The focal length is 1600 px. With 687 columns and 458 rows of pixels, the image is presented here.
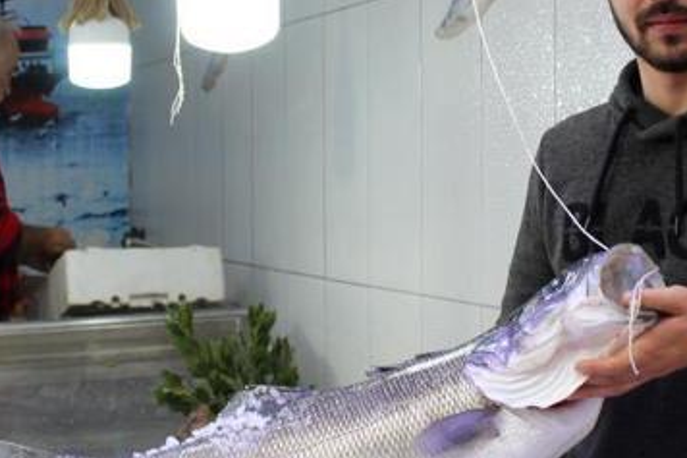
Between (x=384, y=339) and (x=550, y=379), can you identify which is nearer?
(x=550, y=379)

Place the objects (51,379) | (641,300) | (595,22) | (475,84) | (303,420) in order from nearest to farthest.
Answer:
(641,300), (303,420), (595,22), (475,84), (51,379)

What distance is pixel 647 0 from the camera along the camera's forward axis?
2249 mm

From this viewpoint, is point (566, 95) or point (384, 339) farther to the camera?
point (384, 339)

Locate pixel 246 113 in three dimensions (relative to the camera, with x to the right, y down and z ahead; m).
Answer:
(-0.40, -0.48, 6.65)

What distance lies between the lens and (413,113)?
15.8 ft

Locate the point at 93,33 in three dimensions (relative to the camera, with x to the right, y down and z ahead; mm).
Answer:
(-871, -681, 5616)

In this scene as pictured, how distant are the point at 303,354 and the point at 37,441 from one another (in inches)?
46.8

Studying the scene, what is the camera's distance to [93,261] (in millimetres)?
5821

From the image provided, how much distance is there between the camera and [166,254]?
19.3 feet

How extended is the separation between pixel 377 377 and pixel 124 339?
10.9 feet

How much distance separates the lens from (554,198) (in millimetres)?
2518

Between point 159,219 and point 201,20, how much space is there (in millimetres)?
5091

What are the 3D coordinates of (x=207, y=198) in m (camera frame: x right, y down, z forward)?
(-0.62, -0.14, 7.31)

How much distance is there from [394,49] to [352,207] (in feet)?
2.03

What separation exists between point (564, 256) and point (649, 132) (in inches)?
10.0

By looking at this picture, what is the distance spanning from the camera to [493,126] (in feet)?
13.9

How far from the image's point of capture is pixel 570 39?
3.77 m

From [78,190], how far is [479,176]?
4.85 m

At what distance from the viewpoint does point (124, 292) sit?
584 centimetres

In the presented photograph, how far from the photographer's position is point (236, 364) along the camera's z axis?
16.5 feet

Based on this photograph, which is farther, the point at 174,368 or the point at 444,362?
the point at 174,368

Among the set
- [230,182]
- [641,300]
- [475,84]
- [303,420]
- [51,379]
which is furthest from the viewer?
[230,182]
